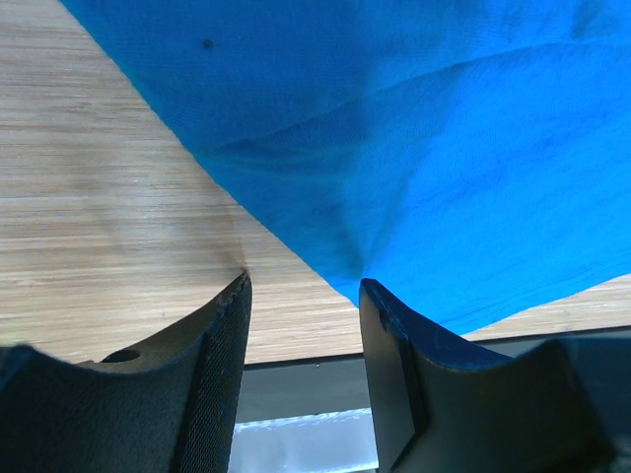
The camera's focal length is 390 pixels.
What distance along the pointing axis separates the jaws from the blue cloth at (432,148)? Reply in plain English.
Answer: The forward offset of the blue cloth at (432,148) from the gripper's fingertips along the approach axis is 0.6 centimetres.
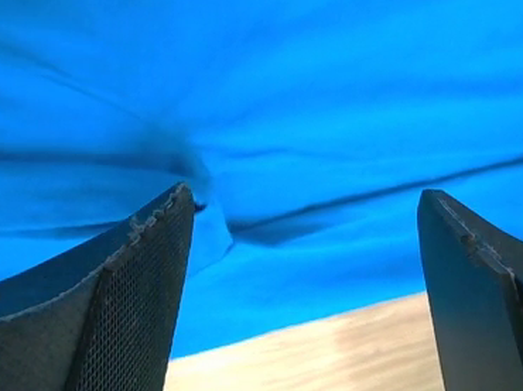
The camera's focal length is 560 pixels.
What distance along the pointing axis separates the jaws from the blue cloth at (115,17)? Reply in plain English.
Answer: The forward offset of the blue cloth at (115,17) from the gripper's fingertips along the approach axis is 7.8 centimetres.
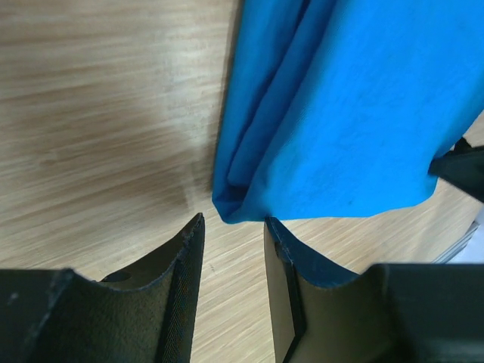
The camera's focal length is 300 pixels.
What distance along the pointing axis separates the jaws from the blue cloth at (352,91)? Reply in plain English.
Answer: The forward offset of the blue cloth at (352,91) from the gripper's fingertips along the approach axis is 6.2 centimetres.
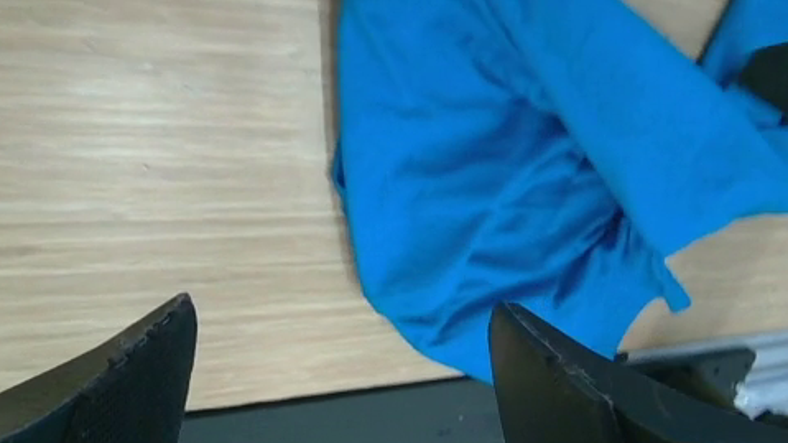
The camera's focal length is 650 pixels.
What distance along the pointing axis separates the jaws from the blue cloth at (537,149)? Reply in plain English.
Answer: The forward offset of the blue cloth at (537,149) from the gripper's fingertips along the approach axis is 18.6 centimetres.
